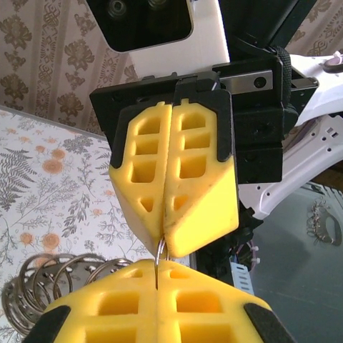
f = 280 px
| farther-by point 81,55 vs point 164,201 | 522 mm |
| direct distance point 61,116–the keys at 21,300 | 493 mm |
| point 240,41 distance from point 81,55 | 538 mm |
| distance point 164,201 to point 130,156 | 27 mm |
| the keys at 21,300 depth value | 375 mm |
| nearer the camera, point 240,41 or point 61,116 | Point 240,41 |
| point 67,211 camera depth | 510 mm |
